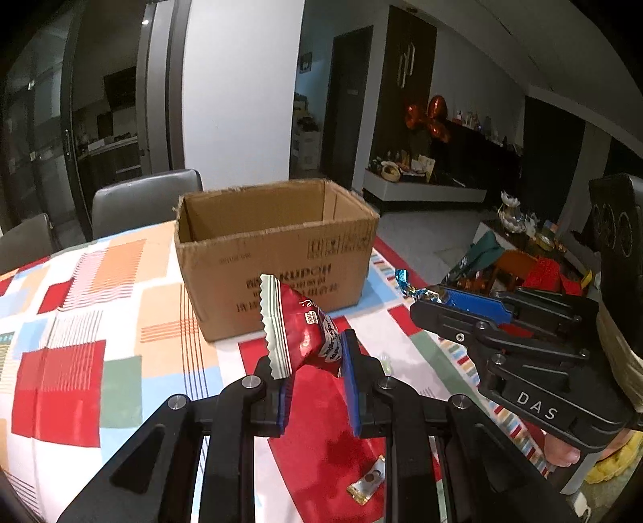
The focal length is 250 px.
Q: What's the range from the camera to the red snack packet at (299,328) in cm? Answer in JSON.
A: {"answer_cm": 8.2}
Q: what is distance of the cardboard box at (277,258) to the camera
Give it in cm. Answer in JSON.
A: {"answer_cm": 25.5}
Q: How far away does the spot at (334,144) sit from the point where this was shot in cm? Answer in JSON.
A: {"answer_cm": 296.7}
Q: please estimate depth for the spot at (179,106)
Give it in cm. Answer in JSON.
A: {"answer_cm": 86.4}
Q: Please report the distance between the lens and the spot at (500,137). Give it in cm. Answer in JSON.
A: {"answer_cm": 265.1}
